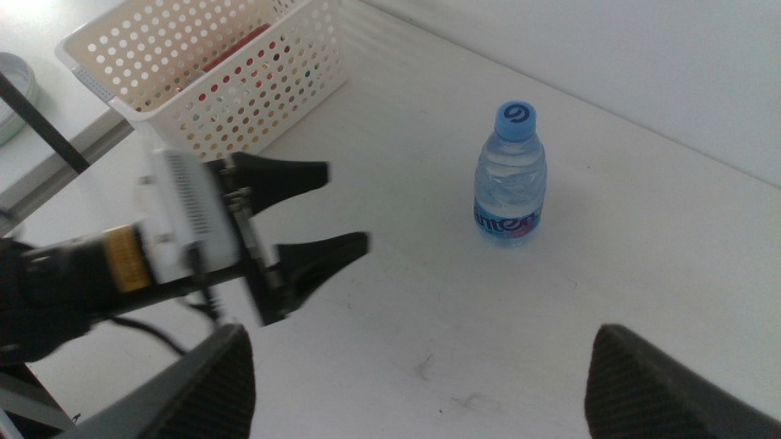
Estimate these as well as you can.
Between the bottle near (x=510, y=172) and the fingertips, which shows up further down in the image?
the fingertips
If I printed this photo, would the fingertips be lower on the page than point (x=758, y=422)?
no
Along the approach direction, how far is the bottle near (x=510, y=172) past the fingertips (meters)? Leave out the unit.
0.350
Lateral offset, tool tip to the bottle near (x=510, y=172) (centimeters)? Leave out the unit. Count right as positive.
9.4
